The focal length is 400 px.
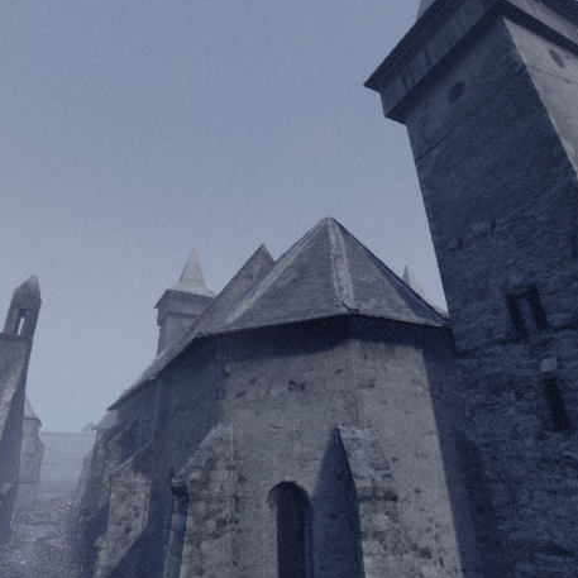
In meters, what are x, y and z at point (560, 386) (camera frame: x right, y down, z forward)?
(4.57, 1.62, 7.50)

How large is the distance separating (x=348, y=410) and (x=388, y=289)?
365cm

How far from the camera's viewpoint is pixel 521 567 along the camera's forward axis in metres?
7.76

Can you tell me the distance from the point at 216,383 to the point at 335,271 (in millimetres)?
4183

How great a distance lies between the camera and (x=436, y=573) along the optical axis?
8.23 meters

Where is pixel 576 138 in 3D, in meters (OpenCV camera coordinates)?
(5.61, -3.00, 8.33)

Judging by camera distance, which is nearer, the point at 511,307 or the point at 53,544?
the point at 511,307

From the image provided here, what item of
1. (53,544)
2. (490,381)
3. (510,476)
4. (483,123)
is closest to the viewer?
(510,476)

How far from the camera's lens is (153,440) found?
14296 millimetres

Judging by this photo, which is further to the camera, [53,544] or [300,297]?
[53,544]

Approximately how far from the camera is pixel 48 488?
59.2 meters

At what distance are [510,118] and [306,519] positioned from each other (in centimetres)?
935

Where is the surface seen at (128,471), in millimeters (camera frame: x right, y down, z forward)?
(-5460, 6080, 13677)

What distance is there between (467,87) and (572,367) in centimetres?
681

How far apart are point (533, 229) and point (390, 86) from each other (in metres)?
6.53

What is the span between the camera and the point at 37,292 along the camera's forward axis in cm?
1993

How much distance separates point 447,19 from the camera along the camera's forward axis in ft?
34.3

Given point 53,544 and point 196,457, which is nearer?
point 196,457

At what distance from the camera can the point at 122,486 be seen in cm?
1346

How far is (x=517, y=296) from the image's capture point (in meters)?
8.34

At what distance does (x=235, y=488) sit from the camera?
905cm

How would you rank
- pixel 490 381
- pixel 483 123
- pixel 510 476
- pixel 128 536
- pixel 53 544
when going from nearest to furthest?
pixel 510 476, pixel 490 381, pixel 483 123, pixel 128 536, pixel 53 544

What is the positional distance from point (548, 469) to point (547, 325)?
242 cm
